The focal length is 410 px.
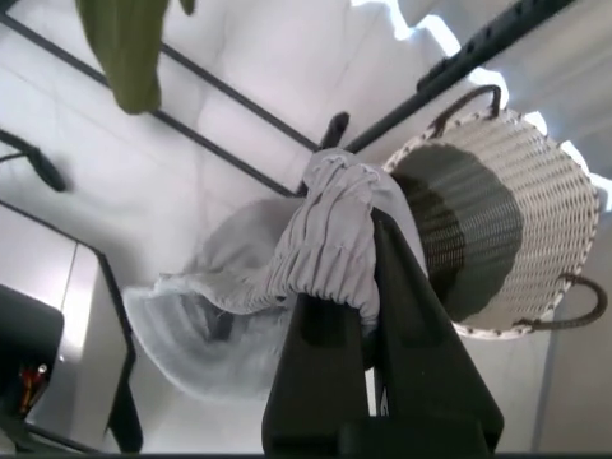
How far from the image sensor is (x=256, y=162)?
0.959 meters

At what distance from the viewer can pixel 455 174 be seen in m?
0.873

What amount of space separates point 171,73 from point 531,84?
103.1 cm

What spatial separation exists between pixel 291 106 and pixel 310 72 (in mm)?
120

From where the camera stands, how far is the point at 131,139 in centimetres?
86.3

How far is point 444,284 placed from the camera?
93.5cm

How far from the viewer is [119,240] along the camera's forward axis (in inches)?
32.42

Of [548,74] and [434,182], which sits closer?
[434,182]

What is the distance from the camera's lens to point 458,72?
537 mm

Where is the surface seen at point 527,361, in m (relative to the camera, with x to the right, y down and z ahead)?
(0.639, 0.380, 1.161)

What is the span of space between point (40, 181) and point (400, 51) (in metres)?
0.976

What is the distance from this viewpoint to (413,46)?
120.9 centimetres

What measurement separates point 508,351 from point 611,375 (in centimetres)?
25.5

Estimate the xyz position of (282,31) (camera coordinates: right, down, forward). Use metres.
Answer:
(-0.059, -0.507, 1.053)

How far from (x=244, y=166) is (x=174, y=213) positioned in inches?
7.42

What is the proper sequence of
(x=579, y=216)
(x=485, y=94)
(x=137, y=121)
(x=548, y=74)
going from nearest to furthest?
(x=485, y=94) < (x=579, y=216) < (x=137, y=121) < (x=548, y=74)

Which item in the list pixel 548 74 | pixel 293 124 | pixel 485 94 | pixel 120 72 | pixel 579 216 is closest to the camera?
pixel 120 72

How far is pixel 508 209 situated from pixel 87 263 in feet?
2.592

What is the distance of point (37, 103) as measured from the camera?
0.808 metres

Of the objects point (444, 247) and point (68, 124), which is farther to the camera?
point (444, 247)

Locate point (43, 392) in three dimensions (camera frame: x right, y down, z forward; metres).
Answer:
(-0.327, 0.203, 0.521)

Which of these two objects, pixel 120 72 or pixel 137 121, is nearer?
pixel 120 72

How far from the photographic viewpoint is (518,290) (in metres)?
0.714
